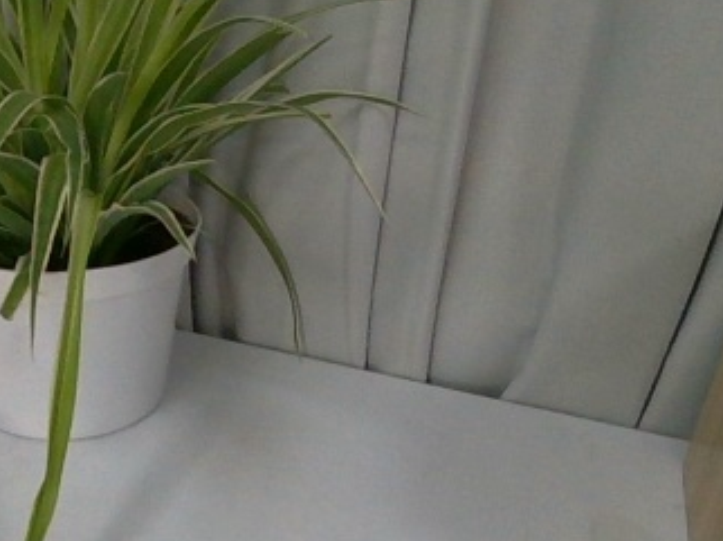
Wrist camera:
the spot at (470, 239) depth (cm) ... 65.2
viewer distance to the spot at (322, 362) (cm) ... 72.0
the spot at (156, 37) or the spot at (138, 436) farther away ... spot at (138, 436)
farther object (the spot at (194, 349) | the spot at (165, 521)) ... spot at (194, 349)
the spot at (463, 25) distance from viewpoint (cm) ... 57.4
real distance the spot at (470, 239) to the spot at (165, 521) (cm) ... 29.1
